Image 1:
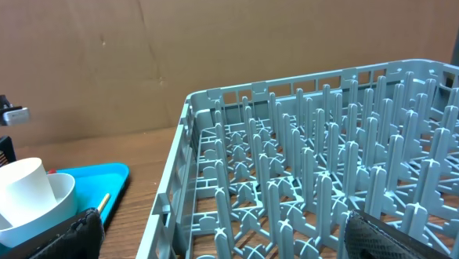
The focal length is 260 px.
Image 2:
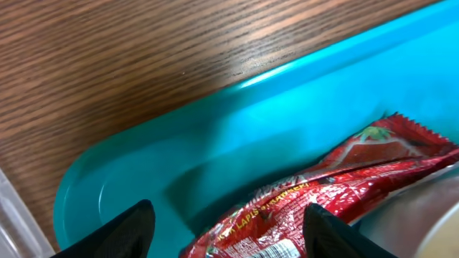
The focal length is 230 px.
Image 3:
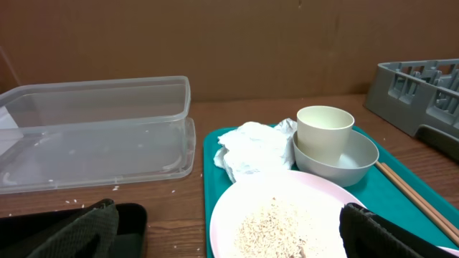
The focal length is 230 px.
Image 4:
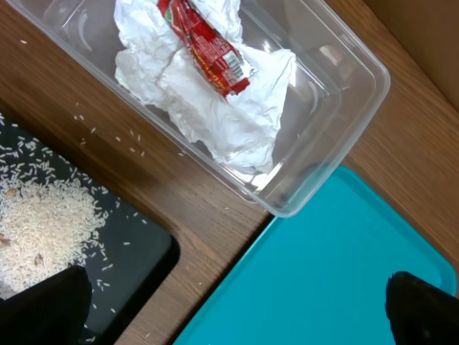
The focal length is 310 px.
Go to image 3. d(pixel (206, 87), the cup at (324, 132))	37 cm.
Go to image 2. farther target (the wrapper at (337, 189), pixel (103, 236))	The wrapper at (337, 189).
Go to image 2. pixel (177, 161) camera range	13 cm.
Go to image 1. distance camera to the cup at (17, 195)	32 cm.
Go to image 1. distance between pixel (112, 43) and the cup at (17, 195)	36 cm.
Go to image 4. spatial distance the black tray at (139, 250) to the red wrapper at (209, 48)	25 cm.
